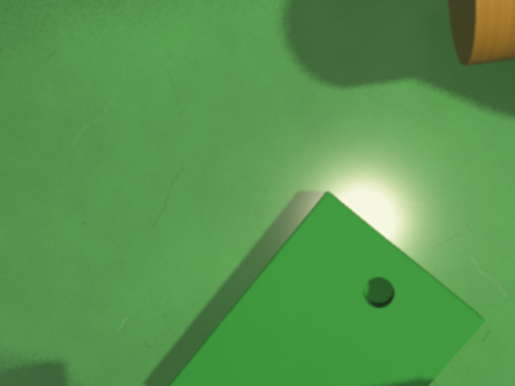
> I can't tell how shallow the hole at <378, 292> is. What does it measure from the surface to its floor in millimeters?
7
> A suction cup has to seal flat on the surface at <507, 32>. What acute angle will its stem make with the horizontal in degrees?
35
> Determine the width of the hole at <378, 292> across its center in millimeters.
8
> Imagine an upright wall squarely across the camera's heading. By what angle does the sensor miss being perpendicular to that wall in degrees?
12
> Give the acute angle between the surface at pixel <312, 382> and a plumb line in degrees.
90
